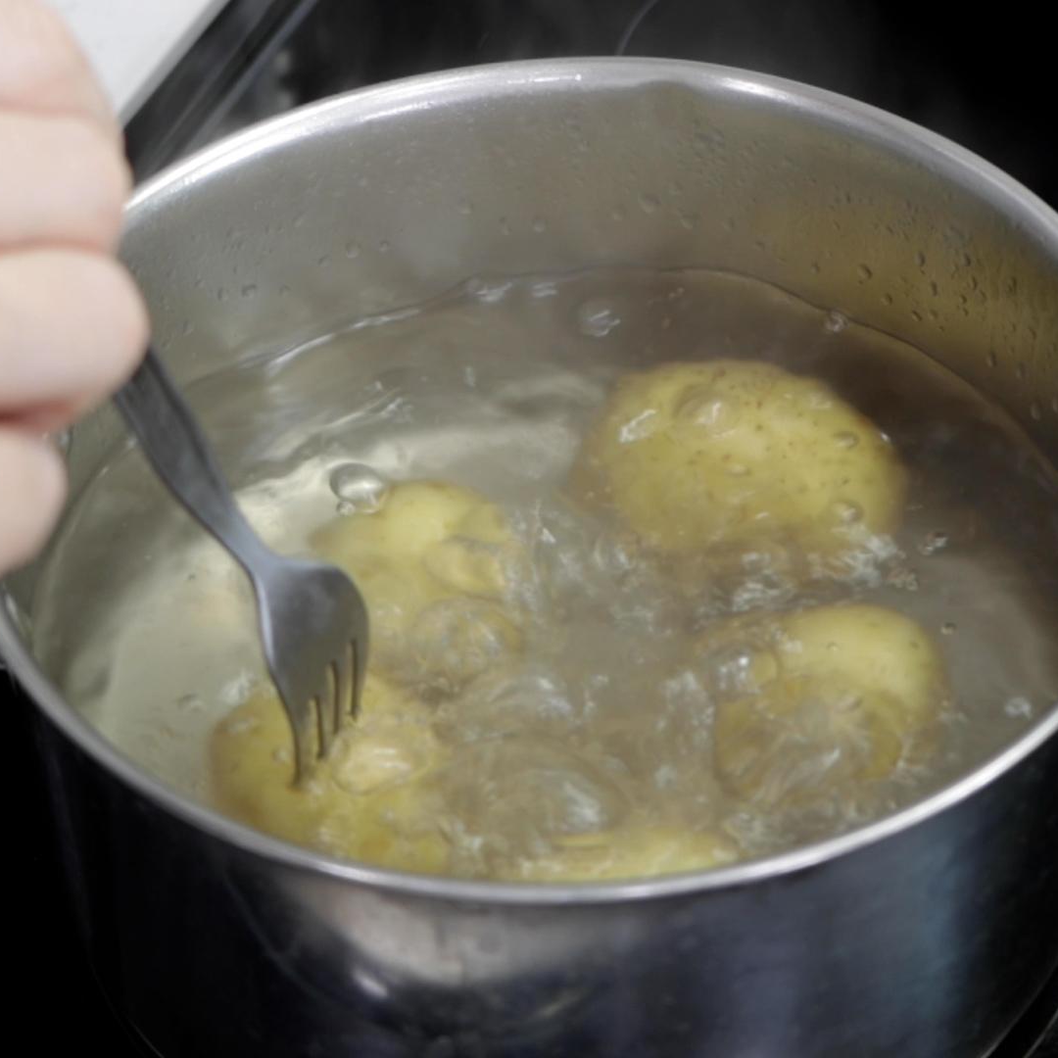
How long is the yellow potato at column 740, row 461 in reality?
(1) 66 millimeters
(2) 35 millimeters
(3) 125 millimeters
1
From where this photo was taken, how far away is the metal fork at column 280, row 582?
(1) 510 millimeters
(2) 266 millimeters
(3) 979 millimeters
1
